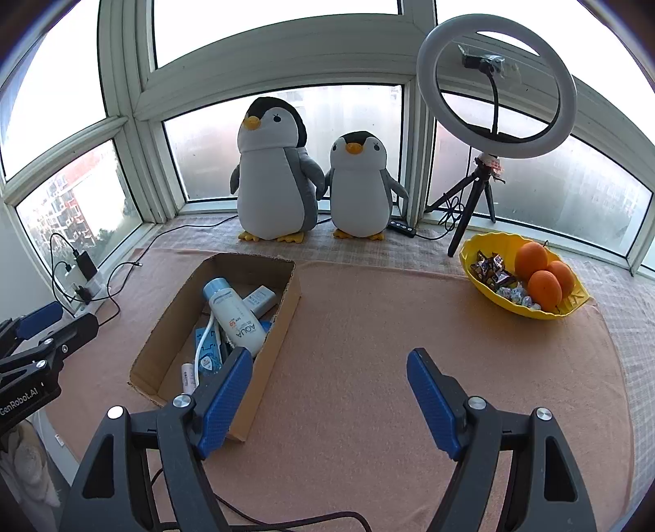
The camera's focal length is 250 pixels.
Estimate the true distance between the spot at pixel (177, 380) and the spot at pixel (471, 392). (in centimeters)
40.2
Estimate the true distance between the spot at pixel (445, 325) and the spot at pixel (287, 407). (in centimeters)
25.0
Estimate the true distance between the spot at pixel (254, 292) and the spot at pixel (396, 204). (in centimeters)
39.1
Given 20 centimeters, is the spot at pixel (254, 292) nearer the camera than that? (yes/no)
No
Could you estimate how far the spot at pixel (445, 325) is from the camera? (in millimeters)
348
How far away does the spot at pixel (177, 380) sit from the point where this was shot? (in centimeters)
29.6
